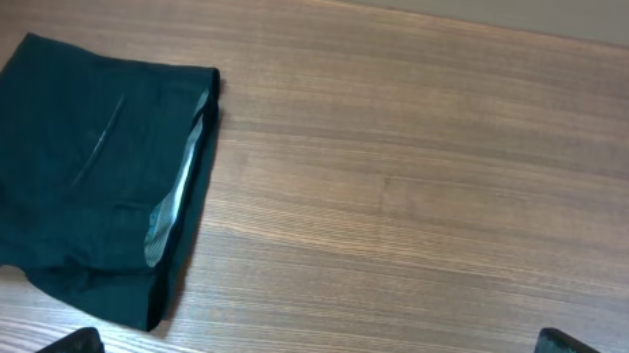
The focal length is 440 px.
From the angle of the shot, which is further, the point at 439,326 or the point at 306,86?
the point at 306,86

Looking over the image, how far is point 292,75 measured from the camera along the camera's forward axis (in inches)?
23.06

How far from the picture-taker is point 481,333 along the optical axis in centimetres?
44.0

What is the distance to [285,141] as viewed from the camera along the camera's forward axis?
0.536 metres

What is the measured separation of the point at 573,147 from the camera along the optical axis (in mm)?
556

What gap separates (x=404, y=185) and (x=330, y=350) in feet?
0.675

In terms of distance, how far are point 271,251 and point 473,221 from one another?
0.760ft

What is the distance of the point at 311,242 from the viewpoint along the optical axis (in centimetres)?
47.7

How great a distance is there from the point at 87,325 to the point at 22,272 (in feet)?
0.301

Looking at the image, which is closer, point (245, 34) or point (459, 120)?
point (459, 120)

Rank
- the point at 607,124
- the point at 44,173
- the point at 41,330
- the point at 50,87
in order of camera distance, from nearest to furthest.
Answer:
1. the point at 41,330
2. the point at 44,173
3. the point at 50,87
4. the point at 607,124

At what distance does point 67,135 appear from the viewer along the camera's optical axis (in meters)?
0.492

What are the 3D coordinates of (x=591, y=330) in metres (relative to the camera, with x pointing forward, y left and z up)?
(0.447, -0.292, -0.162)

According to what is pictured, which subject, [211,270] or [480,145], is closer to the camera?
[211,270]

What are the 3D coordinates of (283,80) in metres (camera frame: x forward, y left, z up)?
(0.580, 0.040, 0.124)

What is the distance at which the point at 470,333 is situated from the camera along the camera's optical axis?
439 millimetres

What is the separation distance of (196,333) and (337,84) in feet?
1.137

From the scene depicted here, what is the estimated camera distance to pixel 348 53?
60.9 cm

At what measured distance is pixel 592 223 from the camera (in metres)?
0.506

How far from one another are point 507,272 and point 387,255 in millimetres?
133

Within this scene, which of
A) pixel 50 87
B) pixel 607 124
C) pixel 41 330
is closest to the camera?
pixel 41 330

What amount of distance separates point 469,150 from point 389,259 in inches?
7.15

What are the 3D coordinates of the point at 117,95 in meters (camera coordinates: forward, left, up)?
(0.518, 0.228, 0.093)
